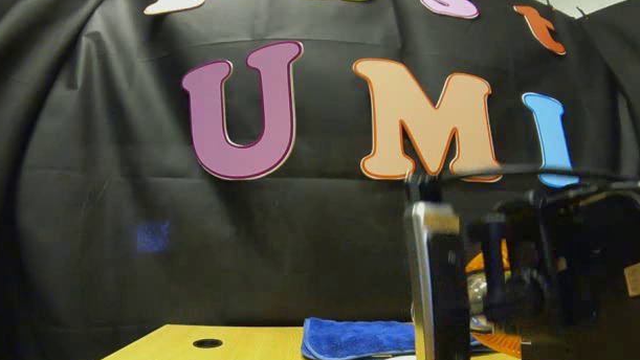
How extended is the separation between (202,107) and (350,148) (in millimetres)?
326

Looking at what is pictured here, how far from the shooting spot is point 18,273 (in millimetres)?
449

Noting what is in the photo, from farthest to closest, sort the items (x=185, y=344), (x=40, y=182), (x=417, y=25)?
(x=417, y=25) → (x=40, y=182) → (x=185, y=344)

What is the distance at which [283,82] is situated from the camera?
589 millimetres

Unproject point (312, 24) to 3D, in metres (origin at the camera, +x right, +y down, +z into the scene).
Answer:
(-0.012, -0.445, 0.753)

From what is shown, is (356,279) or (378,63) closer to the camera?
(356,279)

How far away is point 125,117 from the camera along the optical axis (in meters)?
0.671

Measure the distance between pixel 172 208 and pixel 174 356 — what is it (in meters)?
0.346

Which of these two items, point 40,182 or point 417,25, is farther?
point 417,25

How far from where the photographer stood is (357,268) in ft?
2.093

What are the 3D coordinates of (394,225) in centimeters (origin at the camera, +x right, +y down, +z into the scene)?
(15.0, 10.0, 65.5)

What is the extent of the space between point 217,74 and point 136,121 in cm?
21.5

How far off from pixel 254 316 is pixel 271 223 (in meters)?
0.221

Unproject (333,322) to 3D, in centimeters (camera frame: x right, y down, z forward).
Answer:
(2.6, 28.0, 53.1)

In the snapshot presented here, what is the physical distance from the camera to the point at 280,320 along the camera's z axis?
614 mm

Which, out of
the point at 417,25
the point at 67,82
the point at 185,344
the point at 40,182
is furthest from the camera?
the point at 417,25

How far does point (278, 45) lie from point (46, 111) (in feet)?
1.764

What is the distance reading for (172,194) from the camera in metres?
0.650

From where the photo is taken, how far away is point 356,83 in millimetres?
712

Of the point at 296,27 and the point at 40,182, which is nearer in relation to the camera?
the point at 40,182

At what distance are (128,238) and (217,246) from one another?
20.1 cm

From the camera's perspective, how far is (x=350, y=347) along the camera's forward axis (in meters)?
0.401

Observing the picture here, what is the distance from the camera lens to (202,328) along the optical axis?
593mm
